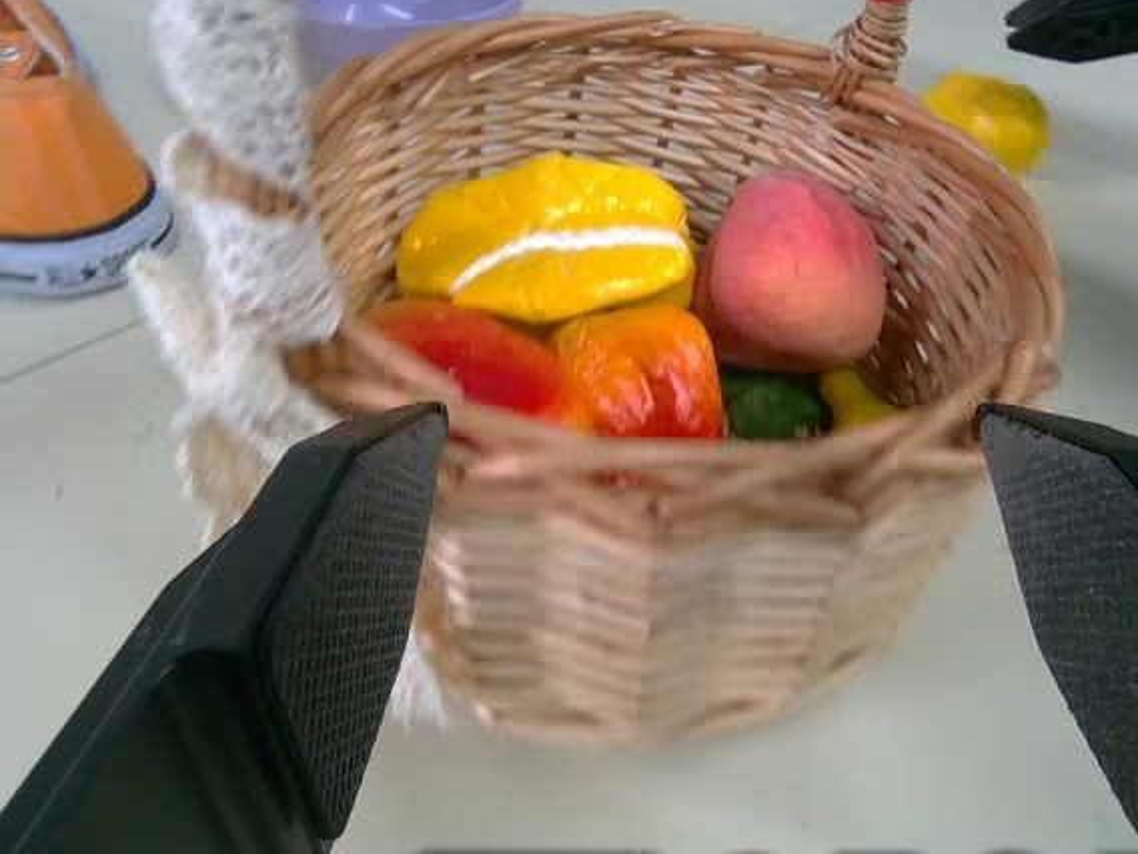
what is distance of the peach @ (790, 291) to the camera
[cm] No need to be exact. 23 centimetres
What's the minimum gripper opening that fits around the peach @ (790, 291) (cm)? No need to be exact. 6 centimetres
